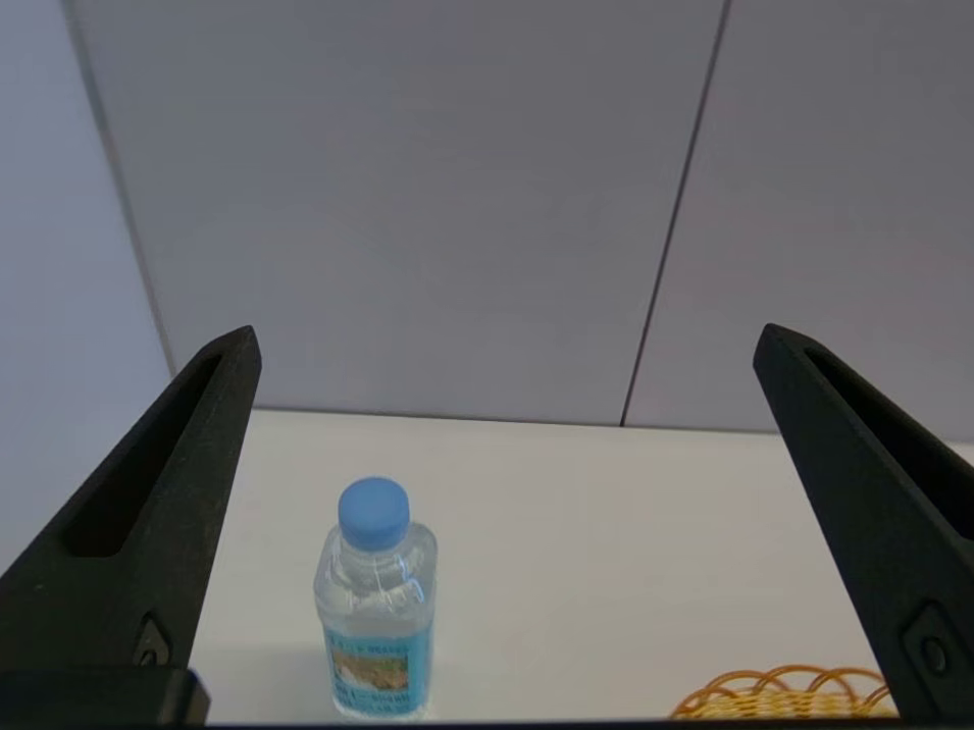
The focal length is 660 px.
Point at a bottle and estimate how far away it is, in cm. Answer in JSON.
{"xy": [372, 587], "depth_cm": 31.2}
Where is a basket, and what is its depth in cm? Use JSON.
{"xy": [799, 691], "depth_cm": 37.9}
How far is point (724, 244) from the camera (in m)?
0.50
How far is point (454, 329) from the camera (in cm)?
55.4
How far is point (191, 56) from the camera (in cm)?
42.4
